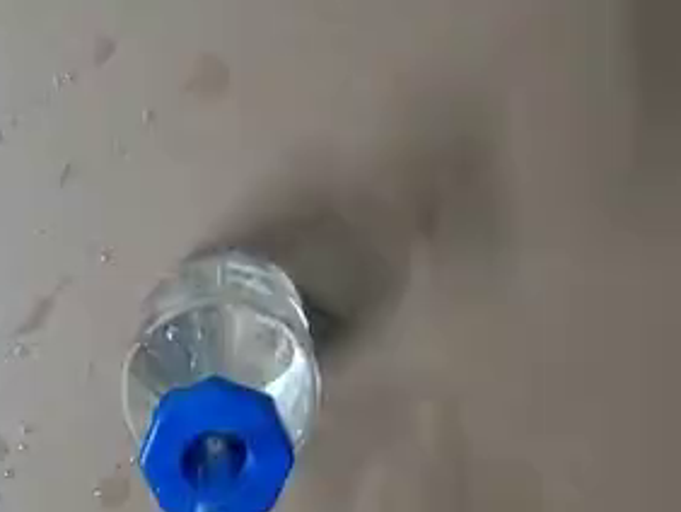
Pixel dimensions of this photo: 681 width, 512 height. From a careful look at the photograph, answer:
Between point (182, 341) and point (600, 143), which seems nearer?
point (182, 341)

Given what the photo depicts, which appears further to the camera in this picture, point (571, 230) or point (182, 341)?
point (571, 230)

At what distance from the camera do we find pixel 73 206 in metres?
0.30

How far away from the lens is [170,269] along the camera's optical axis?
306mm

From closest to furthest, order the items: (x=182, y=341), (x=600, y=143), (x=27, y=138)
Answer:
(x=182, y=341) < (x=27, y=138) < (x=600, y=143)

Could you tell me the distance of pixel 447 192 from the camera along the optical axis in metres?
0.31

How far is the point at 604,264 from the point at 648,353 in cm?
3.7

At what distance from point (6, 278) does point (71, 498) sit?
3.26 inches

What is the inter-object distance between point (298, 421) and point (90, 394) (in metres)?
0.11

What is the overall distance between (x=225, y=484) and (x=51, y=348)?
0.12 metres

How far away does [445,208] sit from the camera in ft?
1.03

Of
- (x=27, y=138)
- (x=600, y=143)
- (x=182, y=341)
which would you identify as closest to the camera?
(x=182, y=341)

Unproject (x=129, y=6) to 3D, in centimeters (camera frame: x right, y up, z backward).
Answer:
(-6.5, 7.6, -28.7)

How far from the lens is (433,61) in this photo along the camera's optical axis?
0.30 meters

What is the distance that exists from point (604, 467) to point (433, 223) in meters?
0.11

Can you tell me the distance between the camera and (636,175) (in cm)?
31.9

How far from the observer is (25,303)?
11.94 inches

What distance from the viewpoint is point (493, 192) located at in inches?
12.36

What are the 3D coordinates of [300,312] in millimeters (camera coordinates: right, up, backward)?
(-13, -18, -294)

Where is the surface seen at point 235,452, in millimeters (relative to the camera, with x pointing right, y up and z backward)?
(-24, -46, -213)

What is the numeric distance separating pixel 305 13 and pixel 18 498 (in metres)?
0.19

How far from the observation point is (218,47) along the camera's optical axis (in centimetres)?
29.3

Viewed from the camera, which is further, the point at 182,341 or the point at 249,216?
the point at 249,216
